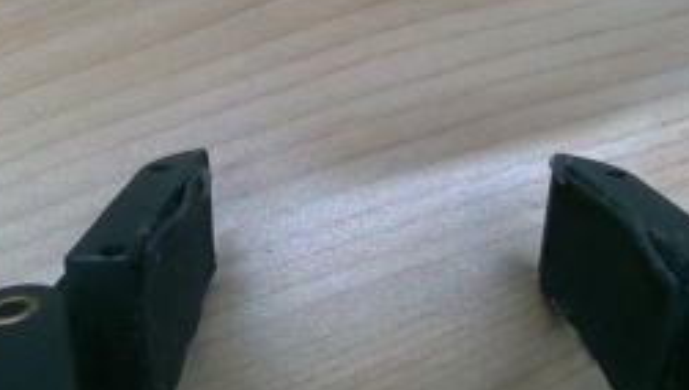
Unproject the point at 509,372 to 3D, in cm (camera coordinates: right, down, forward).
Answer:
(2.7, 2.9, 10.1)

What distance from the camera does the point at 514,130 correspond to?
0.12 metres

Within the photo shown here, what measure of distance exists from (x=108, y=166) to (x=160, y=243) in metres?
0.05

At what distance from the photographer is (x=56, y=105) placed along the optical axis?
4.76 inches

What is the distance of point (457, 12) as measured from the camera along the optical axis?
0.14 metres

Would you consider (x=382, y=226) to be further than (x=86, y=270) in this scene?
Yes

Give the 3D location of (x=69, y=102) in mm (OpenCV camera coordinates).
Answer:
(-57, -19, 121)

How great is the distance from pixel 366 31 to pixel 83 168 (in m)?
0.07

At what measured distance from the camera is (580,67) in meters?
0.13

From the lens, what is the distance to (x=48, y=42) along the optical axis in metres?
0.13

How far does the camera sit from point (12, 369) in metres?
0.06

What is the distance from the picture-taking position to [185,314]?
3.13 inches

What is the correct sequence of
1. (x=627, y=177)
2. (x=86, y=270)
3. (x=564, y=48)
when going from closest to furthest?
(x=86, y=270)
(x=627, y=177)
(x=564, y=48)

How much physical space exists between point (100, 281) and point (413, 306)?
57 millimetres

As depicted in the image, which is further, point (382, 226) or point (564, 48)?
point (564, 48)

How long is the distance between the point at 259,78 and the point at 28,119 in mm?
48

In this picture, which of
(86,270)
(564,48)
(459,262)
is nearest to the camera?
(86,270)

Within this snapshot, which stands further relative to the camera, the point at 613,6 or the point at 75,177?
the point at 613,6

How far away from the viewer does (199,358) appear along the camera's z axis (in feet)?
0.33

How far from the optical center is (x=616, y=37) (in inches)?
5.35

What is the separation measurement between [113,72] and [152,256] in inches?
2.84

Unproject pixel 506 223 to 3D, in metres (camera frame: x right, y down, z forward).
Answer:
(0.030, 0.005, 0.113)

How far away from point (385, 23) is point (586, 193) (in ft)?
0.23
